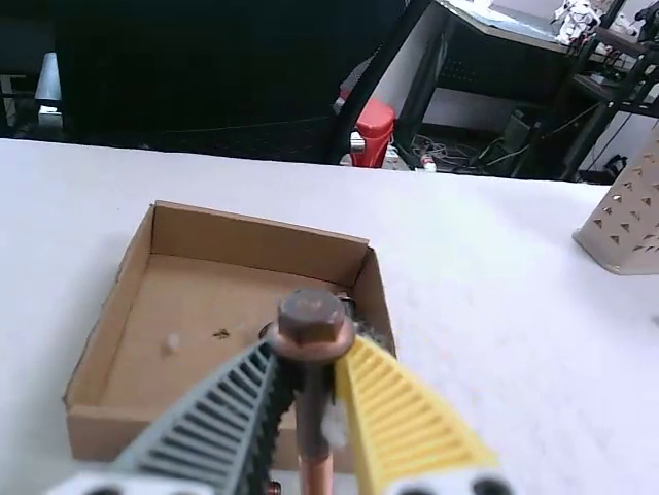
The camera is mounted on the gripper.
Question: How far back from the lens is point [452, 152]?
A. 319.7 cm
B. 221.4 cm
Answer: B.

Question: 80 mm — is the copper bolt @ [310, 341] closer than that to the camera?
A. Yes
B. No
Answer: B.

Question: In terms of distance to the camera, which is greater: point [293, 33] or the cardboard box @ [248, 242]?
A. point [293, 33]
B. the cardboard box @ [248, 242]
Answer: A.

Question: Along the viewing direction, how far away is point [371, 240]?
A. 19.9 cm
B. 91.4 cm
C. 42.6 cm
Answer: C.

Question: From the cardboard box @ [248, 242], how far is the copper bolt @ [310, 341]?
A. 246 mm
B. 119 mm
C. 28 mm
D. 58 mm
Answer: A.

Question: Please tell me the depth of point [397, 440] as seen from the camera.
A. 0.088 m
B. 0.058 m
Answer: A.

